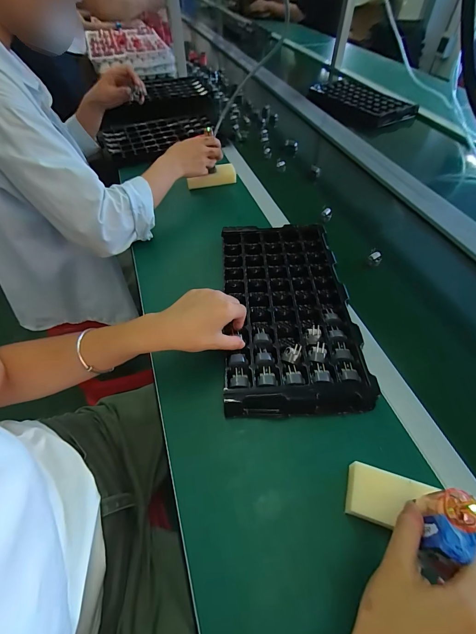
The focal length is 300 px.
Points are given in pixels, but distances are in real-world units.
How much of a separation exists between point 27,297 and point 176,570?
2.084ft

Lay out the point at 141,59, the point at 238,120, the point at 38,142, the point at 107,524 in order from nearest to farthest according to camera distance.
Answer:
the point at 107,524 < the point at 38,142 < the point at 238,120 < the point at 141,59

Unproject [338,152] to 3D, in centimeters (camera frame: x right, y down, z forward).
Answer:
(32.9, -54.0, 97.1)

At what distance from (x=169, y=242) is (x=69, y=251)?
0.693 feet

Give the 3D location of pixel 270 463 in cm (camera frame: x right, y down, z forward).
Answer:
(4.0, 17.9, 36.1)

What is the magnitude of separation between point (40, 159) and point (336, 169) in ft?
2.954

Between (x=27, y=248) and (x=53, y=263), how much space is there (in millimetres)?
54

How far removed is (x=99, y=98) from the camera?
2.357 ft

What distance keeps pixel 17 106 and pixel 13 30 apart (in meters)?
0.547

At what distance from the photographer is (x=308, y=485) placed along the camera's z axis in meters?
0.342

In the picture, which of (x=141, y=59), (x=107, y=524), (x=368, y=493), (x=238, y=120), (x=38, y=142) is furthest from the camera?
(x=141, y=59)

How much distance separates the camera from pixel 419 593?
0.222m

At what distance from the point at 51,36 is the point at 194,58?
36.44 inches

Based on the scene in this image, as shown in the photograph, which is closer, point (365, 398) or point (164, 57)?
point (365, 398)

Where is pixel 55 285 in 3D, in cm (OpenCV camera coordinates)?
(-42.4, -7.3, 68.6)

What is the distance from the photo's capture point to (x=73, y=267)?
2.176 ft

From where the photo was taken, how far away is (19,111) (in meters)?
0.445

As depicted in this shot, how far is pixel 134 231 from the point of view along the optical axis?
56.3 centimetres

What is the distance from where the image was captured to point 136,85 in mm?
687

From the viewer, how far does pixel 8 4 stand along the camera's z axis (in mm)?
666

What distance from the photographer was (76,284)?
0.692 meters

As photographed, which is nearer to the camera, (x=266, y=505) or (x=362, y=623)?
(x=362, y=623)

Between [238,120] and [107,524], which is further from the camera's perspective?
[238,120]
